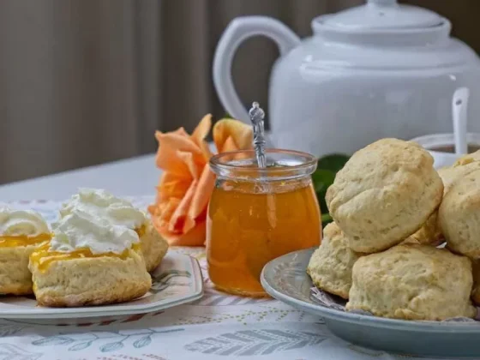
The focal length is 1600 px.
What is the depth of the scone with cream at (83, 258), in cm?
84.1
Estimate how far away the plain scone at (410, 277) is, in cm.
77.6
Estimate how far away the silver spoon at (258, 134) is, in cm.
92.8
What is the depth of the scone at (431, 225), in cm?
81.5
